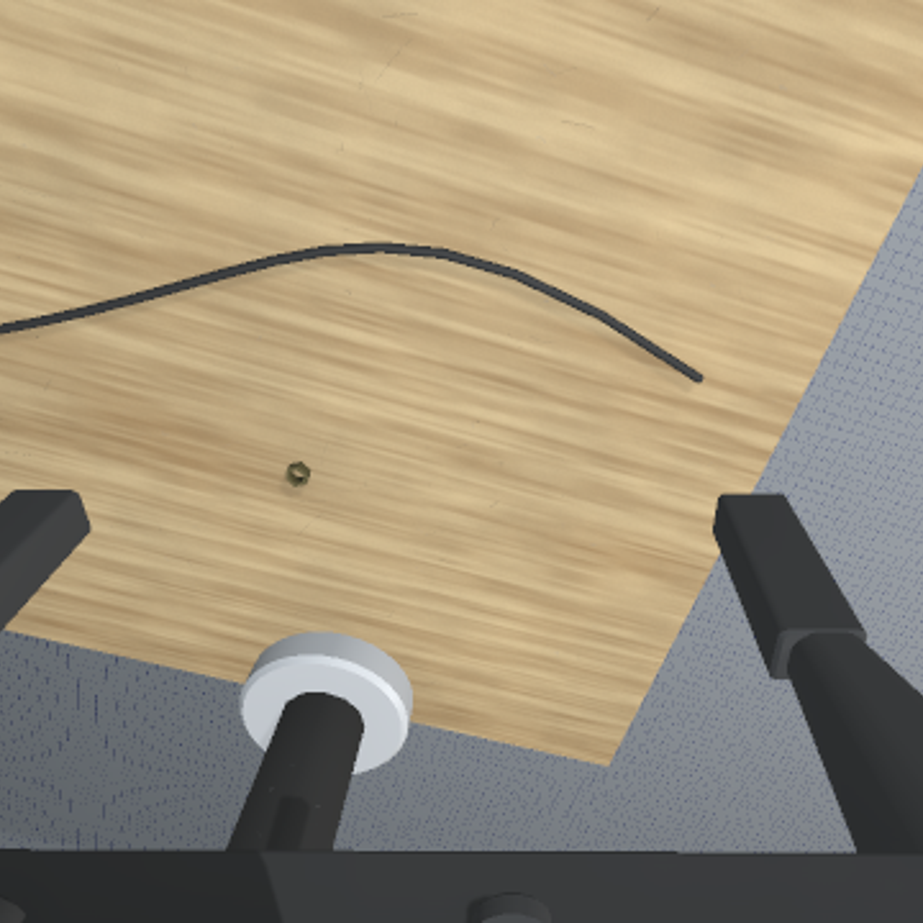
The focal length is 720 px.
Q: How far does the hand need to go straight ahead to be even with the nut?
[A] 35.6 cm
[B] 10.7 cm
[C] 5.9 cm
[D] 19.5 cm
A: D
Q: How far is the spot at pixel [678, 1] beyond where the jaws currently end, along the gripper axis?
[A] 68.9 cm
[B] 19.7 cm
[C] 36.8 cm
[D] 10.5 cm
A: B
Q: How far is the spot at pixel [457, 590] from my fingertips?
[A] 54.9 cm
[B] 26.4 cm
A: B
Q: How far should the hand move laterally to line up with the nut?
[A] left by 8.4 cm
[B] right by 8.4 cm
A: A
Q: Q: in the gripper frame, how should the end effector translate to align with the spot at pixel [678, 1]?
[A] left by 7.0 cm / up by 7.3 cm
[B] right by 7.0 cm / down by 7.3 cm
[C] right by 7.0 cm / up by 7.3 cm
[D] left by 7.0 cm / down by 7.3 cm
A: C
Q: Does the spot at pixel [390, 334] appear on the right-hand side relative to the gripper?
[A] No
[B] Yes
A: A
Q: Is the gripper going to be short of the spot at pixel [390, 334] even after moving 10 cm in the direction it points?
[A] No
[B] Yes
A: B
